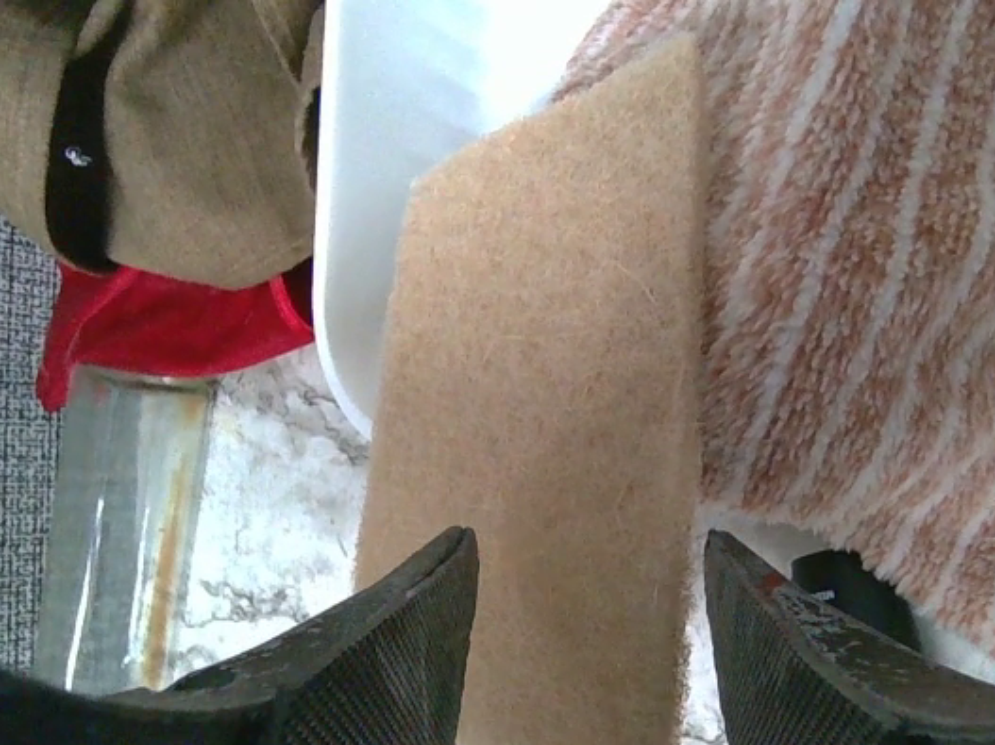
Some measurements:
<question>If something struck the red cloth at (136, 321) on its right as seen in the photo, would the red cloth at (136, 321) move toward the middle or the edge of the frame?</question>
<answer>the edge</answer>
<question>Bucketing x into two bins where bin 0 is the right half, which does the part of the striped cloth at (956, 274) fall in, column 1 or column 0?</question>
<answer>column 0</answer>
